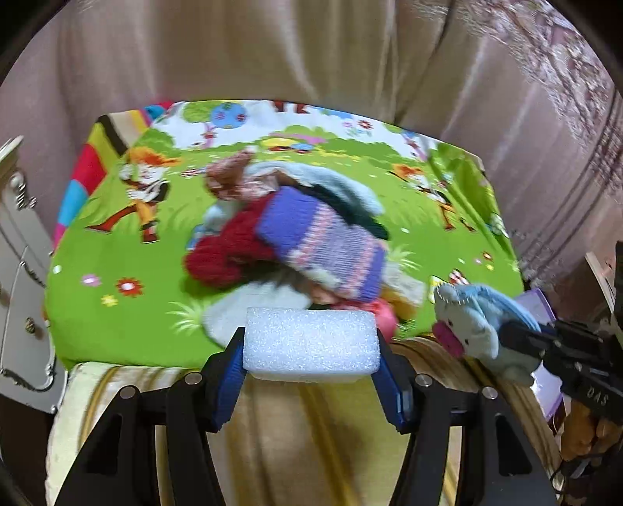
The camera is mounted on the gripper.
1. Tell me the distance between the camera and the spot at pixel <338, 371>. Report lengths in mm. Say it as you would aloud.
Ninety millimetres
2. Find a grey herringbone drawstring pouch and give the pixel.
Not in this picture
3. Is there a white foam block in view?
Yes
